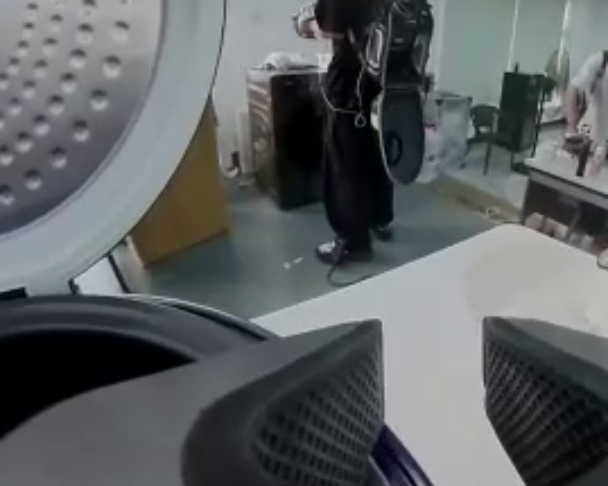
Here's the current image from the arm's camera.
please estimate depth for the surface at <439, 340>
=> 0.42 m.
please estimate depth for the surface at <190, 170>
=> 1.80 m.
please estimate depth for the surface at <267, 87>
=> 1.87 m.
please estimate depth for the surface at <218, 265>
=> 1.86 m.
please estimate depth for the surface at <209, 258>
=> 1.91 m.
please estimate depth for the surface at <267, 25>
=> 2.43 m.
